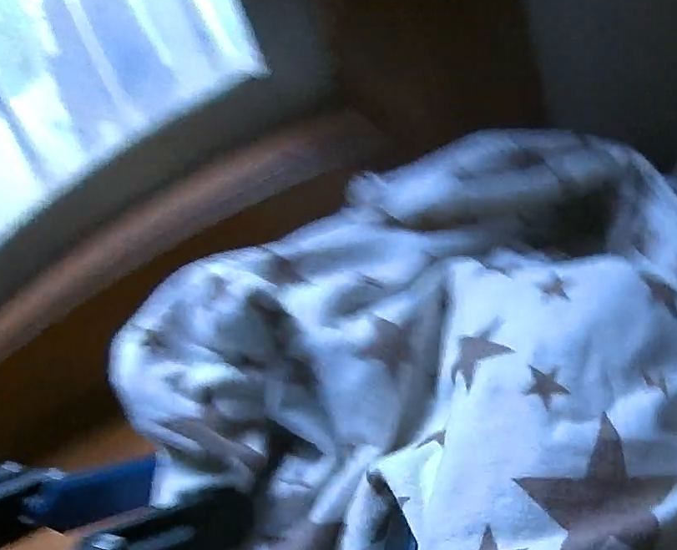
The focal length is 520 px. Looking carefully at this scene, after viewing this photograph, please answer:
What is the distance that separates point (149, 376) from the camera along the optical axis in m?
0.152

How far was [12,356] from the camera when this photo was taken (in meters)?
0.364

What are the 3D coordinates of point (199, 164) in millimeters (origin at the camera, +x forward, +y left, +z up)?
(398, 113, 91)

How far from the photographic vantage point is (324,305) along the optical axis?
171 mm

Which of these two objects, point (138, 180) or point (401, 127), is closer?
point (401, 127)

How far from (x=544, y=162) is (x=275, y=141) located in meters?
0.214

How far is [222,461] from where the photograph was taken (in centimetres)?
13.9

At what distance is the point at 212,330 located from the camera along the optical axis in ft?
0.526

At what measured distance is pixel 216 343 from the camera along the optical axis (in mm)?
159

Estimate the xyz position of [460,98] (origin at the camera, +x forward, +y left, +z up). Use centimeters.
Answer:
(28.1, -6.5, 10.4)

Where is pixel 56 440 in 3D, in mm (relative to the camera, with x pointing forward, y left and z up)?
(379, 250, -123)

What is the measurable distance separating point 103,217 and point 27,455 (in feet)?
0.733

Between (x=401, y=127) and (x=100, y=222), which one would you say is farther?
(x=100, y=222)

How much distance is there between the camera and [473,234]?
179 millimetres

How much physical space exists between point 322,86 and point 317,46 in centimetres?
3.3

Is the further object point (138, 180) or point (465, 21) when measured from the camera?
point (138, 180)

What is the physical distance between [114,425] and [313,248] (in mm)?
245

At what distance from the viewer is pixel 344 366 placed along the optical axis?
151mm

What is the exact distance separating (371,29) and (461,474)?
249mm

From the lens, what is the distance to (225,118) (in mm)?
395

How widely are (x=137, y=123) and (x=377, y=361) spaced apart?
363 millimetres
